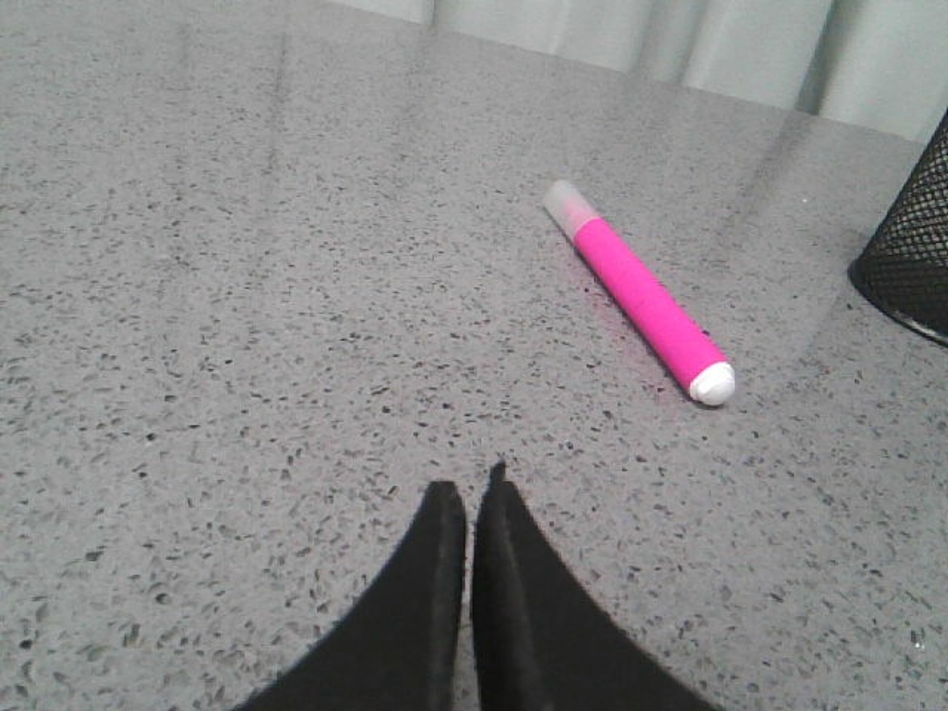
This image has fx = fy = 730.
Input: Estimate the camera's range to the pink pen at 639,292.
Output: Roughly 26.0 centimeters
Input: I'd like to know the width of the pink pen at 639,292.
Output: Roughly 1.6 centimeters
